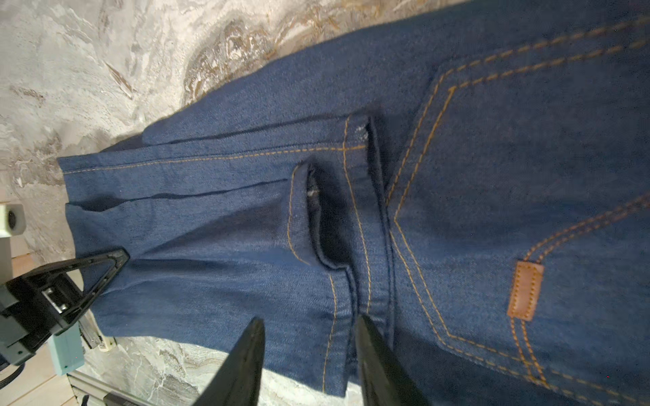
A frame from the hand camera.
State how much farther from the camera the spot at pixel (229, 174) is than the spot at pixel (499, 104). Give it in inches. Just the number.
2.9
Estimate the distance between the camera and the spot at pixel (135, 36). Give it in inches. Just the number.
8.5
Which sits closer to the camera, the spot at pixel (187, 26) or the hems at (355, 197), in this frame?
hems at (355, 197)
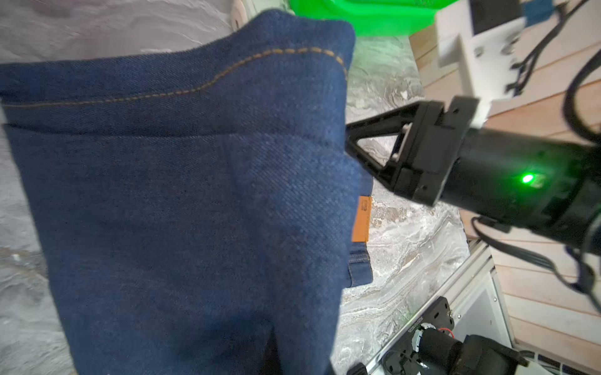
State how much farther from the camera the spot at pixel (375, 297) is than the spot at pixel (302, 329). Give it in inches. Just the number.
12.0
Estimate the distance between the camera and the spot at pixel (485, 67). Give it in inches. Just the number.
5.4
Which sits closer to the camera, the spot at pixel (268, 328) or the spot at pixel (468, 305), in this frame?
spot at pixel (268, 328)
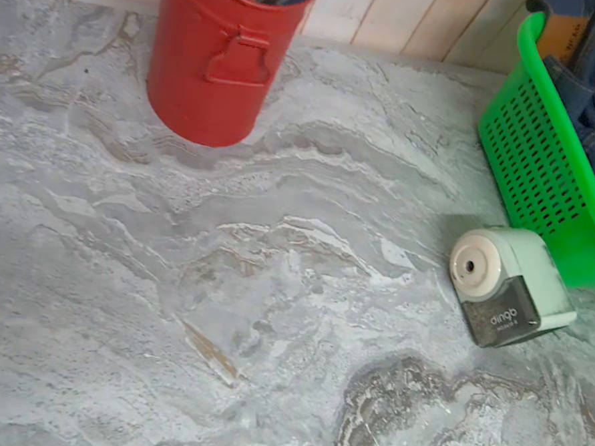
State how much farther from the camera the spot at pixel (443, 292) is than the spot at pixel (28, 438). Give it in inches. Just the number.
6.9
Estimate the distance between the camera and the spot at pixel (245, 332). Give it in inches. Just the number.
11.5
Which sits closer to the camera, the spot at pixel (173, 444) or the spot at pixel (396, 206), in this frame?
spot at pixel (173, 444)
